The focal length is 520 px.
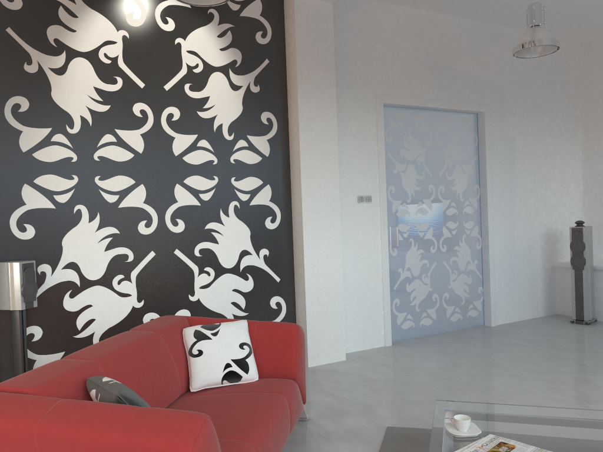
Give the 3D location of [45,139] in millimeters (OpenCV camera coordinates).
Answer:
(-1887, -636, 3852)

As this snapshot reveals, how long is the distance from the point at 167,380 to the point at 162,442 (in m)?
1.16

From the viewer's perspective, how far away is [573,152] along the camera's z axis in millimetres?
6764

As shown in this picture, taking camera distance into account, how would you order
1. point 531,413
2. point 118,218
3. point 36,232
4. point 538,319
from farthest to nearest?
1. point 538,319
2. point 118,218
3. point 36,232
4. point 531,413

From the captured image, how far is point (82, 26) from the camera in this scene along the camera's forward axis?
3.98 meters

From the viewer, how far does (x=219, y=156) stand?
4.49 metres

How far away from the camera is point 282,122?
4.77 m

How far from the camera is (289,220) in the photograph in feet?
15.8

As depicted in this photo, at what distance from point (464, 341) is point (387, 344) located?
0.81 metres

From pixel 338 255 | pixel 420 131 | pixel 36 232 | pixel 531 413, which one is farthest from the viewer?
pixel 420 131

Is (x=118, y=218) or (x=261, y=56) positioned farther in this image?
(x=261, y=56)

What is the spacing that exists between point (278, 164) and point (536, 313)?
12.7ft

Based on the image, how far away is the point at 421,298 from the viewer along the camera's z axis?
5660 mm

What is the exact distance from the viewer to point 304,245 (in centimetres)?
465

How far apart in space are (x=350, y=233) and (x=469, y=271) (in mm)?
1753

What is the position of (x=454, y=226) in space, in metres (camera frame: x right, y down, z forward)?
(1.73, 0.01, 5.90)

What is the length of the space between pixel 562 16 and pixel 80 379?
6163mm

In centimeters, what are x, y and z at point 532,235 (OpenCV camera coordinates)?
(281, 11, 637)

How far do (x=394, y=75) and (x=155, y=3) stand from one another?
2.45 meters

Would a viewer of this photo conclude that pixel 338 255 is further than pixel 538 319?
No

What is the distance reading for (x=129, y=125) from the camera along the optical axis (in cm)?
413

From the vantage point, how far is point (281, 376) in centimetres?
314
